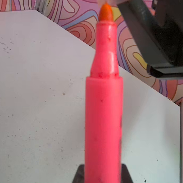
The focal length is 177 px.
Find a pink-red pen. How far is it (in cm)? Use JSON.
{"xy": [103, 118], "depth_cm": 6.6}
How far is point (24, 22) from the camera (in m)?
0.637
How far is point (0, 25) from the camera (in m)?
0.555
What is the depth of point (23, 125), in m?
0.328
